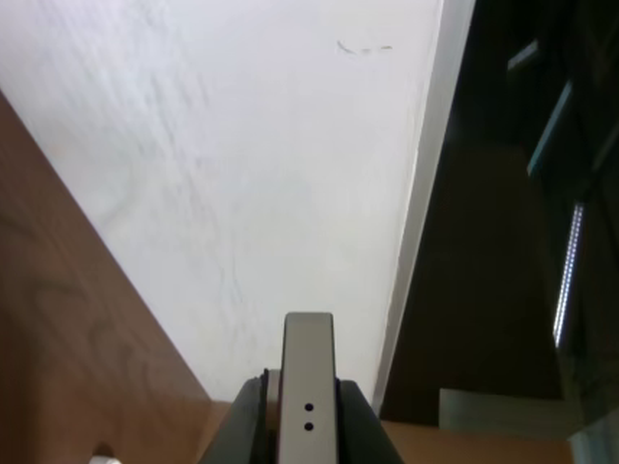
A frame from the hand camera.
The surface at (x=448, y=441) is at a depth of 95.5 cm.
Measured from the camera, the surface at (x=126, y=52) is 35.1 cm away.
From where the picture was taken, the surface at (x=269, y=140) is about 39.8 cm away.
